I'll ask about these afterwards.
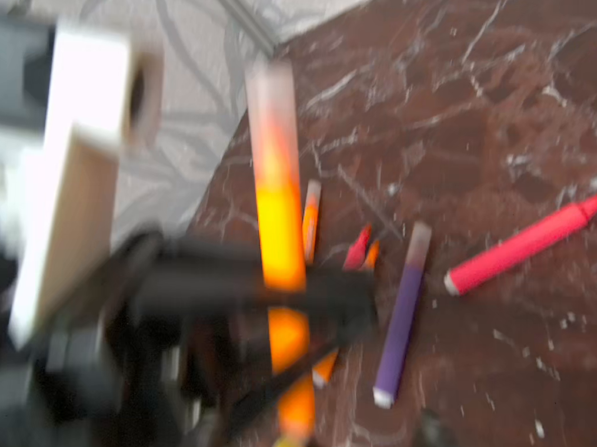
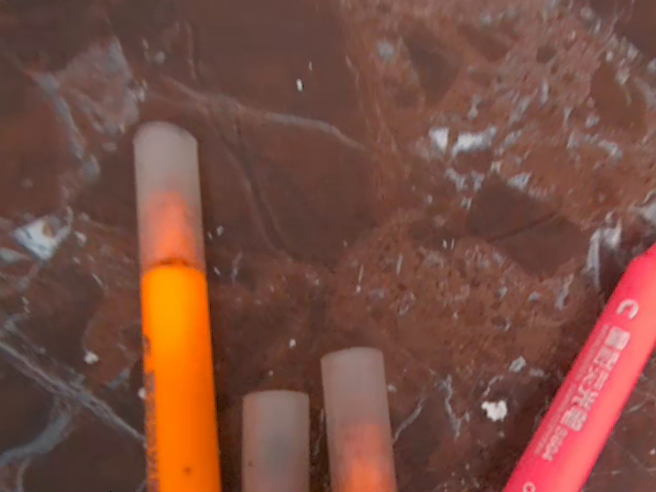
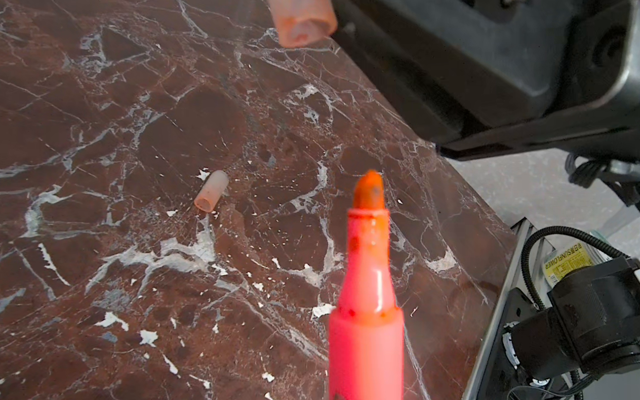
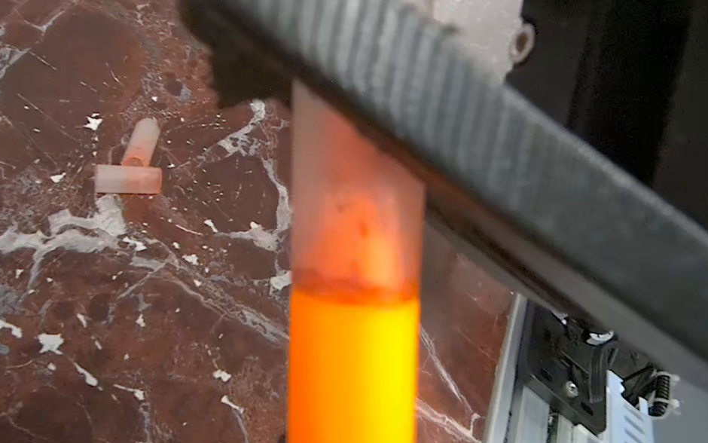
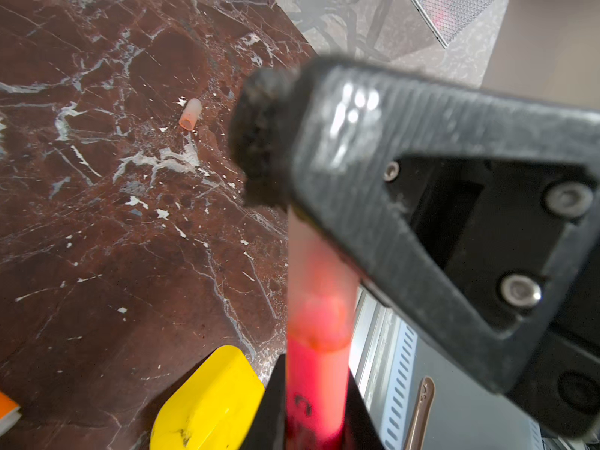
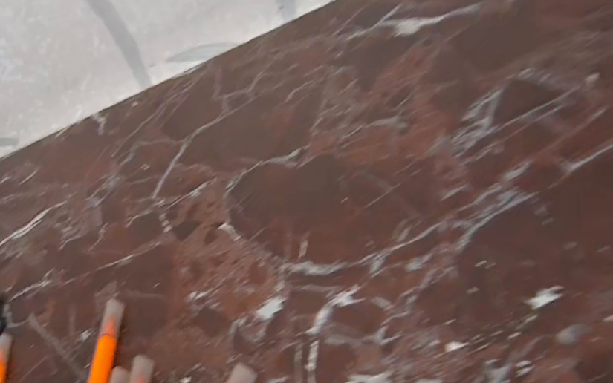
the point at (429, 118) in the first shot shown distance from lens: 40.0 centimetres.
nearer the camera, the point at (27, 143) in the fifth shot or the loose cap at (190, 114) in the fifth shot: The point at (27, 143) in the fifth shot.
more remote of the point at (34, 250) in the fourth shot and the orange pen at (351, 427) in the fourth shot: The point at (34, 250) in the fourth shot.
